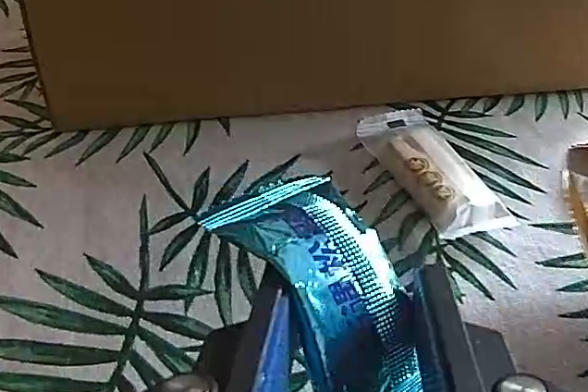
- Suppose a depth sensor's output is colored so far things are bright and near things are dark. Which of the white snack bar or the shiny blue snack packet at (343, 299) shows up brighter? Format: JSON
- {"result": "the white snack bar"}
- Dragging a cursor across the photo from the left edge to the right edge, which would it pass first, the white snack bar or the shiny blue snack packet at (343, 299)? Format: JSON
- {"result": "the shiny blue snack packet"}
- Scanning the photo from left to right, which object comes up first: the white snack bar or the shiny blue snack packet at (343, 299)? Format: JSON
- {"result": "the shiny blue snack packet"}
- If you rotated this photo by 180 degrees, would the white snack bar be the higher of the two, compared with the shiny blue snack packet at (343, 299)? Format: JSON
- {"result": "no"}
